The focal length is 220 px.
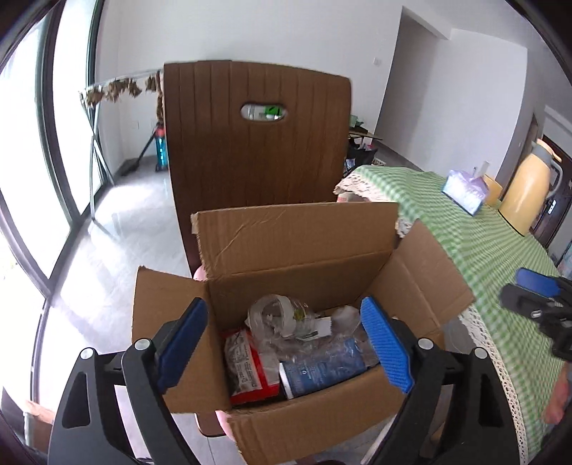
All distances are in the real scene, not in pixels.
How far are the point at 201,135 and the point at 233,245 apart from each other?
0.23m

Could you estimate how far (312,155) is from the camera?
1.460 feet

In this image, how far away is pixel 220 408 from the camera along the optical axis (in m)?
0.15

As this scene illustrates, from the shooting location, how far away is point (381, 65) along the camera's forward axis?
179.1 centimetres

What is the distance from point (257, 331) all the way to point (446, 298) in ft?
0.93

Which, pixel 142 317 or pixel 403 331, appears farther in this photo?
pixel 142 317

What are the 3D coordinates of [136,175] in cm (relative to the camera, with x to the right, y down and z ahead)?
(-143.0, -62.6, 171.8)

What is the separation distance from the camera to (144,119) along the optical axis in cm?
169.3

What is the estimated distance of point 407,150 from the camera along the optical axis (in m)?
3.01

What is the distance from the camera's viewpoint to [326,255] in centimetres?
29.8

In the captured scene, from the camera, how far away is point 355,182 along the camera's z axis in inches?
16.02

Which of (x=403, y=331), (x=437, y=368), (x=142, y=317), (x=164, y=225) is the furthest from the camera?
(x=164, y=225)

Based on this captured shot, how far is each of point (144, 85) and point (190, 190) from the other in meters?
1.53

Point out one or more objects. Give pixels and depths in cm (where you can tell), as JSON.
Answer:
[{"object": "blue packet", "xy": [321, 368], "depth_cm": 28.7}, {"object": "red packet", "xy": [250, 364], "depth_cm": 28.3}, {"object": "open cardboard box", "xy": [296, 235], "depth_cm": 27.6}, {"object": "yellow jug", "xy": [528, 186]}, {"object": "green checked cloth", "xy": [482, 233]}, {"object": "tissue pack", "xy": [464, 189], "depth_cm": 34.0}]

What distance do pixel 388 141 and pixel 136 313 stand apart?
13.773 feet

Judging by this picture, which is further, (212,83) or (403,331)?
(212,83)

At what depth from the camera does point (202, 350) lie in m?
0.19

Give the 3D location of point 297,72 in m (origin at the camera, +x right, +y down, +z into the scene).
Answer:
(0.029, -0.345, 0.354)
